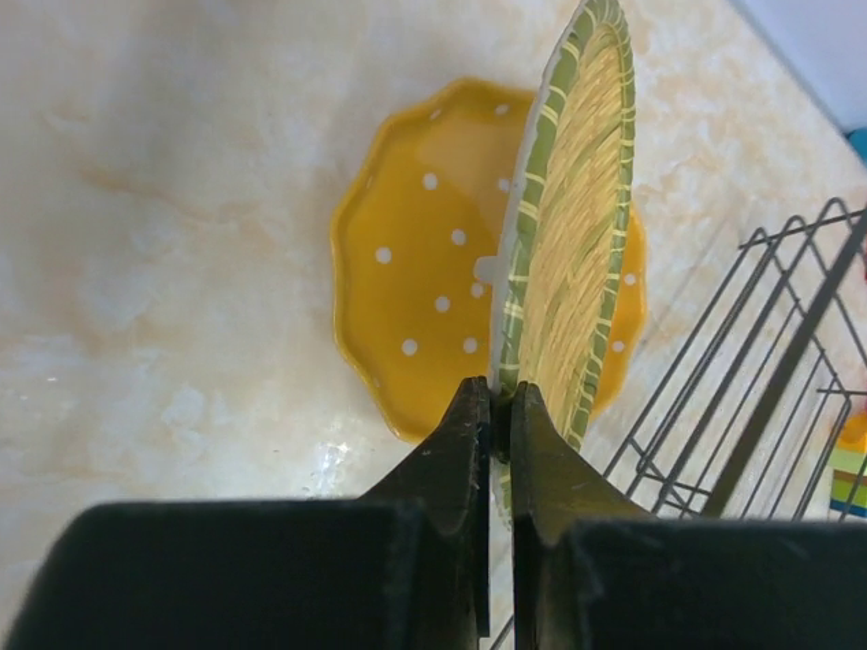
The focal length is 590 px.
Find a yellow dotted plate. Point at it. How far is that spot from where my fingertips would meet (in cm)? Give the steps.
Where the fingertips would meet: pixel (500, 398), depth ≈ 14.9 cm
Yellow dotted plate: pixel (424, 204), depth ≈ 28.7 cm
Ahead = object depth - fingertip depth = 28.7 - 14.9 = 13.8 cm
Right of the fingertips ≈ -3.7 cm
Down from the fingertips ≈ -7.6 cm
Total distance = √(ahead² + right² + down²) = √(13.8² + (-3.7)² + (-7.6)²) = 16.2 cm
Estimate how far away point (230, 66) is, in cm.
24.4
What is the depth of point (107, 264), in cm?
22.3
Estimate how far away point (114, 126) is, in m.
0.22
